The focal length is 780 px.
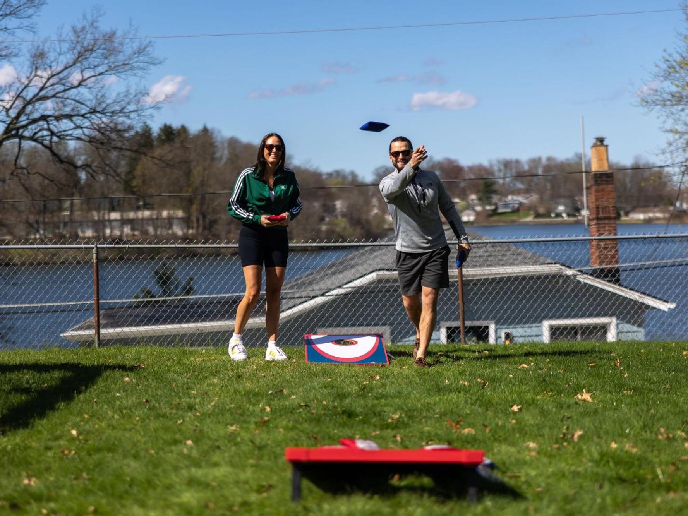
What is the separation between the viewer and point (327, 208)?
39.7 metres

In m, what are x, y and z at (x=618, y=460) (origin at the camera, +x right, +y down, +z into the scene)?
(1.41, 1.04, 3.98)

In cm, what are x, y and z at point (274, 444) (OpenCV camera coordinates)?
(-38, 101, 421)

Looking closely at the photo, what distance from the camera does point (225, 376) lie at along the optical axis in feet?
20.0

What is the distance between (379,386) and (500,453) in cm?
165

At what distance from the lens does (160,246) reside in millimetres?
8123

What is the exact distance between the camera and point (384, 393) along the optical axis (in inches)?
213

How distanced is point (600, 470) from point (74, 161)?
3087 cm

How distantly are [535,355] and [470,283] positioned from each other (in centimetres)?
1138

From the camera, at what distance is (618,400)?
534cm

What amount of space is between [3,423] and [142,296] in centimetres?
1400

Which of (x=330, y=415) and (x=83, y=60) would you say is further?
(x=83, y=60)

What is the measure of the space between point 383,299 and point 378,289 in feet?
2.64

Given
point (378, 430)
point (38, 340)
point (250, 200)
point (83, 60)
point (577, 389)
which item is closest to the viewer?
point (378, 430)

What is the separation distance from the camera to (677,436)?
4449 millimetres

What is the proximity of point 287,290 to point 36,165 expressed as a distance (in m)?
17.2

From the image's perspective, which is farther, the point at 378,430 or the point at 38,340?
the point at 38,340

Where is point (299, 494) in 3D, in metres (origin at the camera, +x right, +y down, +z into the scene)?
(-0.19, 1.03, 3.37)

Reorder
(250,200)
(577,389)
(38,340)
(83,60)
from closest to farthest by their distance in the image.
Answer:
(577,389)
(250,200)
(38,340)
(83,60)

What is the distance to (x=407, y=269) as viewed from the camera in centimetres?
664

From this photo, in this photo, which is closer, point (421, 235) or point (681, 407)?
point (681, 407)

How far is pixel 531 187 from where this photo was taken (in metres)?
36.3

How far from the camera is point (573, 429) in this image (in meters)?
4.55
